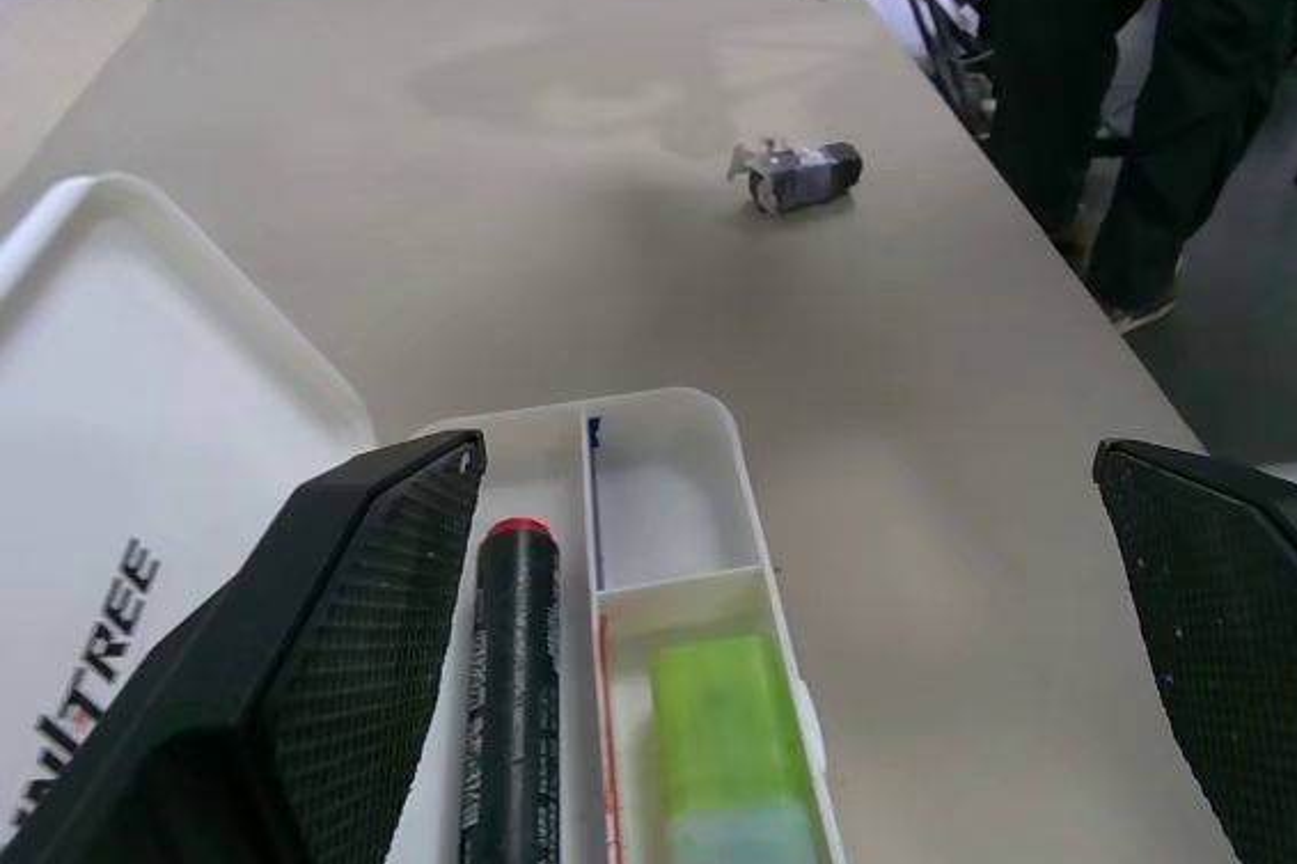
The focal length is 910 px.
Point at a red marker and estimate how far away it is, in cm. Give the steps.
Pixel: (521, 748)
Endpoints: (466, 736), (557, 736)
Size in the image = 557 - 466 = 91 px
True size ≈ 1.9 cm
Depth = focal length × true size / size in the image = 910 × 1.9 / 91 = 19.0 cm
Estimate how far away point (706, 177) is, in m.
0.37
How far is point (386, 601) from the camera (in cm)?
7.5
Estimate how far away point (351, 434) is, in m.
0.22
